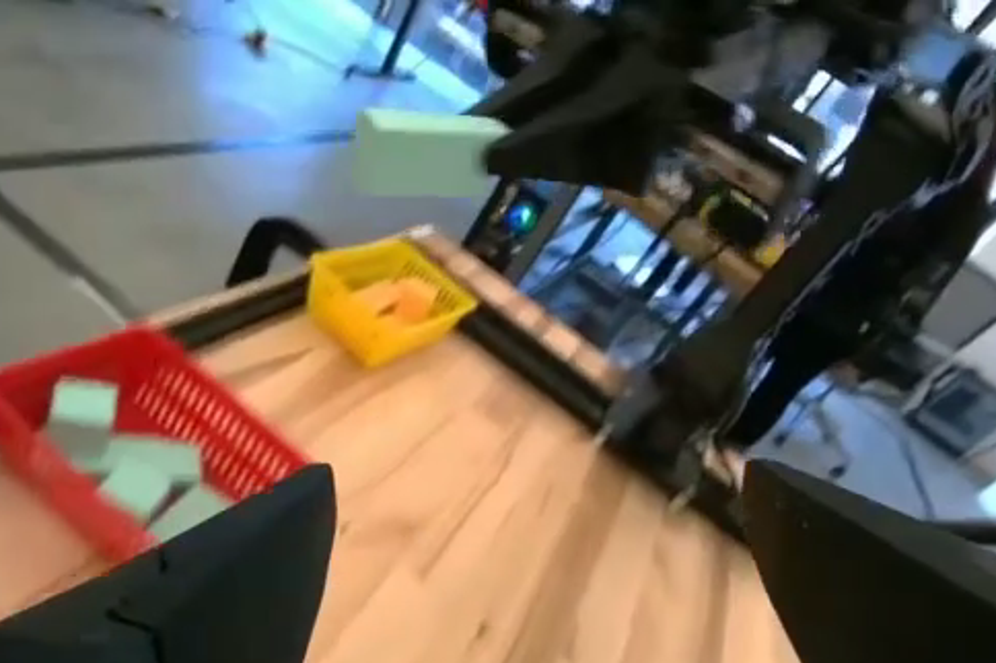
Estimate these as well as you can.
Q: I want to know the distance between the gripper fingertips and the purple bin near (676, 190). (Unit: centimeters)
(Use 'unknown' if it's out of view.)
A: unknown
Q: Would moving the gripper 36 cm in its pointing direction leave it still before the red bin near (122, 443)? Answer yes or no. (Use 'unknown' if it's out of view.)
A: no
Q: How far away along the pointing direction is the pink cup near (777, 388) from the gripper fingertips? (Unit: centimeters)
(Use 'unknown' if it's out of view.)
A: unknown
